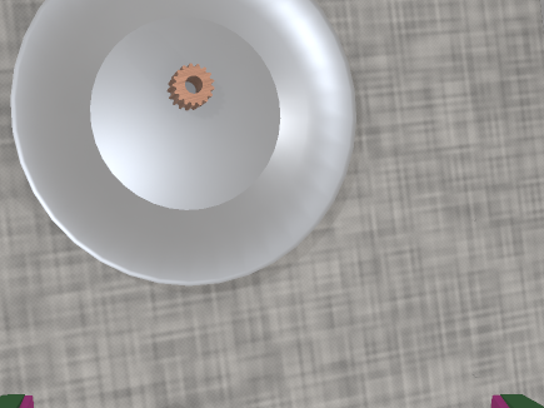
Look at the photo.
1. Depth to the gear at (199, 85), please. Report lengths in centimetres.
approx. 40.9 centimetres
2. I'd like the distance from the camera to the point at (250, 397). Report lengths in centimetres.
approx. 43.3 centimetres
3. What's the camera's distance to the plate at (161, 155) (centimetres)?
approx. 41.3 centimetres
4. Under 20 centimetres from the camera, the point at (50, 306)? Reply YES or NO.
NO
